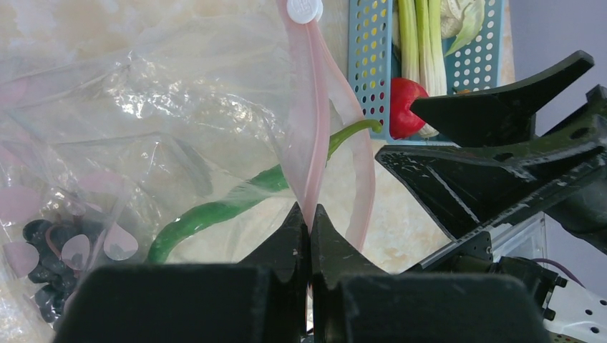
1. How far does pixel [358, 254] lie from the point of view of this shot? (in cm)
8.9cm.
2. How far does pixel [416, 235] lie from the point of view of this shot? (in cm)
49.2cm.
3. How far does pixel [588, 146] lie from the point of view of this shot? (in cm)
13.6cm.
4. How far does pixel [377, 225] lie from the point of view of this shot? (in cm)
45.0cm.
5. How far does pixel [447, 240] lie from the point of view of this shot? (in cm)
53.3cm.
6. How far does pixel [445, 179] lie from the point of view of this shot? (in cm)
19.5cm.
